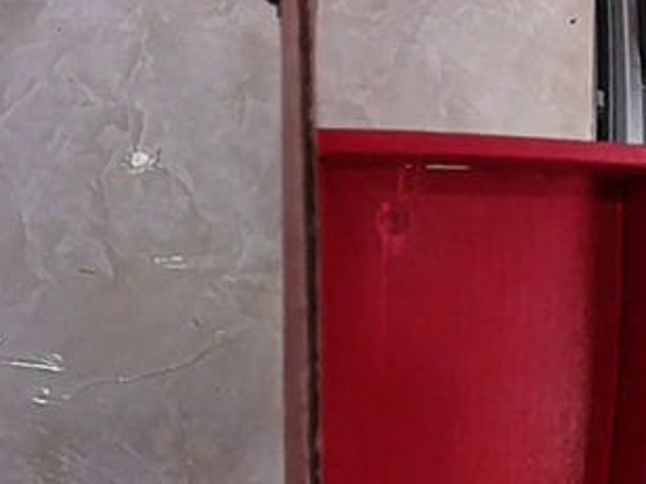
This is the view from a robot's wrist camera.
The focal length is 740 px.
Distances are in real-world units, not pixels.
Length of the straight line joining the spot at x=454, y=216 and the spot at x=269, y=124? No need to be exact.
Approx. 18 cm.
quick check: the spot at x=454, y=216 or the spot at x=435, y=68 closer to cam?
The spot at x=454, y=216.
How much is the distance from the spot at x=435, y=68 to the spot at x=326, y=242? No need to be exact.
Approx. 22 cm.
If I'm looking through this camera, how far away is the spot at x=263, y=344? No need to be exact.
Approx. 29 cm.
Tell me the distance from the camera to the spot at x=355, y=296. No need to be exact.
Approx. 17 cm.
How far apart are the spot at x=552, y=166 and the spot at x=263, y=344 in real space, point to point? No need to be exact.
Approx. 16 cm.
